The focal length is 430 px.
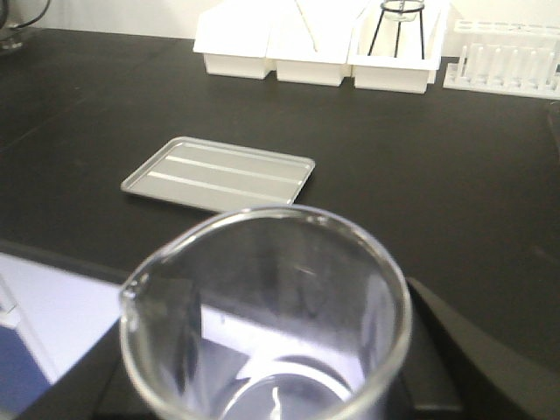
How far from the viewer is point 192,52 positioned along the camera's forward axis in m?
1.042

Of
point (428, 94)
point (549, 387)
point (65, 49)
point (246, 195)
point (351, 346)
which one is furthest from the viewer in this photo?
point (65, 49)

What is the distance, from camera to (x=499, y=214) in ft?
1.711

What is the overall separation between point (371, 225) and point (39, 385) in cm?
75.7

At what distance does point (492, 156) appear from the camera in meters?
0.624

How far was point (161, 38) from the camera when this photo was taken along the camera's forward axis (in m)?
1.137

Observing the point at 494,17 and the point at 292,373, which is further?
the point at 494,17

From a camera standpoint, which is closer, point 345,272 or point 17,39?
point 345,272

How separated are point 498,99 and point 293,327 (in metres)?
0.777

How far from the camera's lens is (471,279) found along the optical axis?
1.456ft

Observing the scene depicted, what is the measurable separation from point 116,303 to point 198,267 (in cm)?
42.3

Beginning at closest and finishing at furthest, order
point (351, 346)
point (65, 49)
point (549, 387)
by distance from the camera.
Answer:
point (549, 387), point (351, 346), point (65, 49)

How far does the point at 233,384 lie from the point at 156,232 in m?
0.433

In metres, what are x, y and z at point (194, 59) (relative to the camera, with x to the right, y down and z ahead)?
(-0.195, -0.317, 1.002)

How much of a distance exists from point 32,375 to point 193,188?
0.557m

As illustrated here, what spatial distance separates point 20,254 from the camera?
522 mm

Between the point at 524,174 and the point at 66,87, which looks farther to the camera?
the point at 66,87

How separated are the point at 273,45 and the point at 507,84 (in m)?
0.432

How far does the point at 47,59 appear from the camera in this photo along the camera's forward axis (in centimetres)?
104.7

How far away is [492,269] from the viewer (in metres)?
0.453

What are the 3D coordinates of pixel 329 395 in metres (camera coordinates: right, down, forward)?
(0.012, 0.050, 0.109)

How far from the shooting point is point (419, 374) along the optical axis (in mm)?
83

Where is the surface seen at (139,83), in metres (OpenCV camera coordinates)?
(-0.290, -0.234, 0.902)
